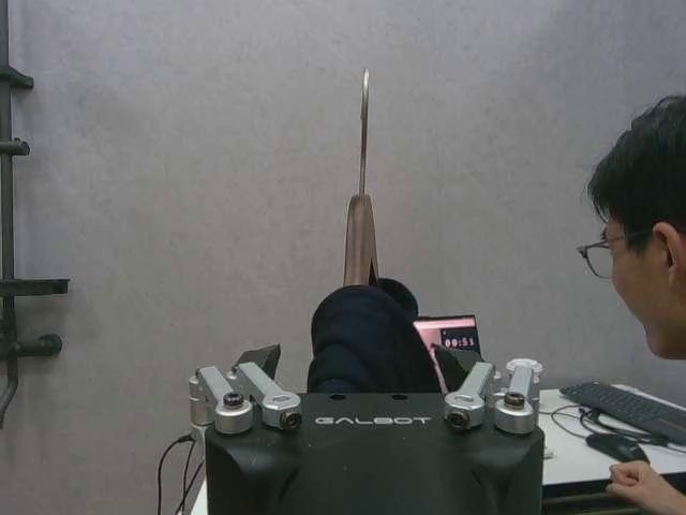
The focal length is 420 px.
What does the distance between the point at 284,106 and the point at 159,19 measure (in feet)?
1.410

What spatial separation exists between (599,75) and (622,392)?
976mm

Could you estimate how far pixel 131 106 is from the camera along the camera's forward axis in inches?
46.48

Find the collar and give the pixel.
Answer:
(364, 338)

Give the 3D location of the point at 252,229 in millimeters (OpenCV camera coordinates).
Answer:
(-247, -90, 1213)

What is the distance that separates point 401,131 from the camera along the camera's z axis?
1263 mm

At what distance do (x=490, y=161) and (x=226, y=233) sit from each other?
82.6cm

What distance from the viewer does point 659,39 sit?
4.000 ft

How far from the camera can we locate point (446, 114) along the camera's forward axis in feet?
4.194

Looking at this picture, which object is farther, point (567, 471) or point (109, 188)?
point (109, 188)

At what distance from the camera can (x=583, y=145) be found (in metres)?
1.325

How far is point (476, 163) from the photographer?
4.222ft

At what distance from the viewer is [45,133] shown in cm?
115.5

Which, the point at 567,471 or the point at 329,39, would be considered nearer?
the point at 567,471

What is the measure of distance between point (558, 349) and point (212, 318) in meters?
1.062

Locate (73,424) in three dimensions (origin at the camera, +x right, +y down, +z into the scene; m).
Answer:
(-0.734, 0.455, 1.154)

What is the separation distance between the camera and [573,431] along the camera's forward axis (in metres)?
0.954
